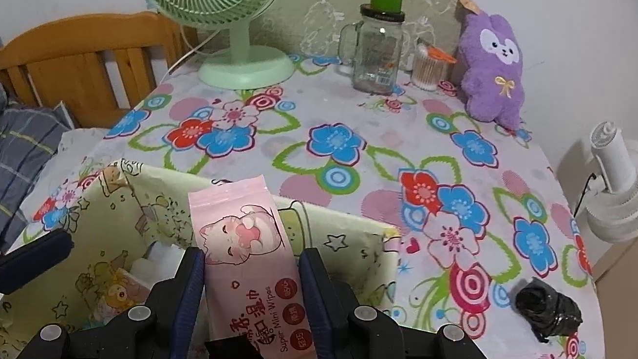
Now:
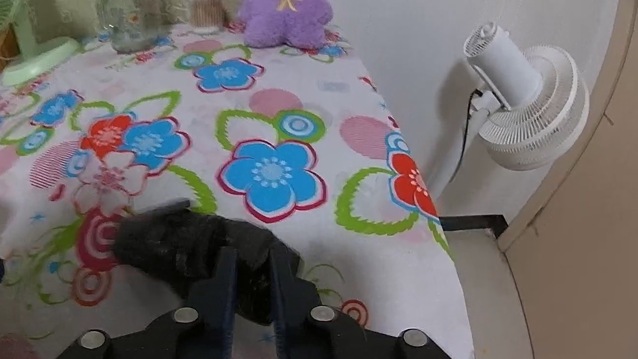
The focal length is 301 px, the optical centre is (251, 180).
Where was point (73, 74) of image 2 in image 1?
[322, 101]
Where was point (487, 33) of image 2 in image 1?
[609, 131]
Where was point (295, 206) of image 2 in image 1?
[549, 268]
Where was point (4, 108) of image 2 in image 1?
[240, 118]
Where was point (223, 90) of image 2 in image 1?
[483, 165]
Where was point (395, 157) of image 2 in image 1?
[576, 237]
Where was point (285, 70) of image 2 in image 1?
[508, 152]
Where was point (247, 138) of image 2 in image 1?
[516, 215]
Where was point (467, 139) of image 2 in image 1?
[578, 210]
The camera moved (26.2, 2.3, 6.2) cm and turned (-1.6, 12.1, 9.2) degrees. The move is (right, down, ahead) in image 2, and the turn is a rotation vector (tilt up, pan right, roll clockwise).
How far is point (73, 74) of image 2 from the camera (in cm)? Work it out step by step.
Match in image 1: (322, 101)
Lens distortion: too large to triangulate
Depth by eye ≈ 37.7 cm
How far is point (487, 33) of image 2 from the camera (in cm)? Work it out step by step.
Match in image 1: (609, 131)
Lens distortion: too large to triangulate
Depth by eye ≈ 34.8 cm
